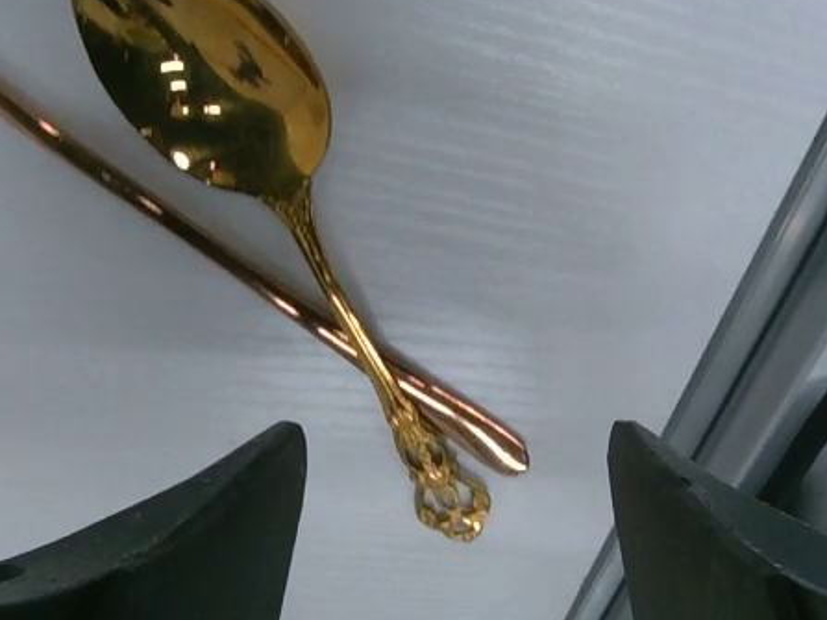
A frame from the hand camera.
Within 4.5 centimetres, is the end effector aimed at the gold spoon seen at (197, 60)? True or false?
false

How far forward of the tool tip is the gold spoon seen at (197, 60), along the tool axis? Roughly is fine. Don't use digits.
three centimetres

